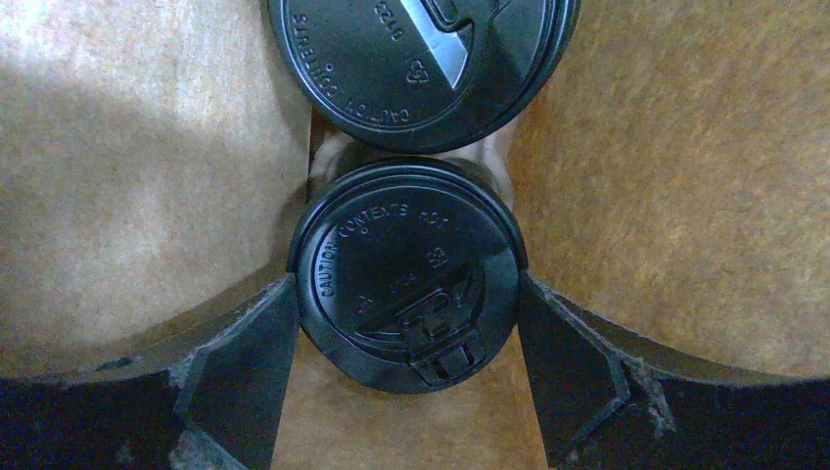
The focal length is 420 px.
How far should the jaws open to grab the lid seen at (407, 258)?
To fit around the lid seen at (407, 258), the fingers should spread 0.08 meters.
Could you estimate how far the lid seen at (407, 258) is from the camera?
As far as I can tell, the lid seen at (407, 258) is 0.14 meters from the camera.
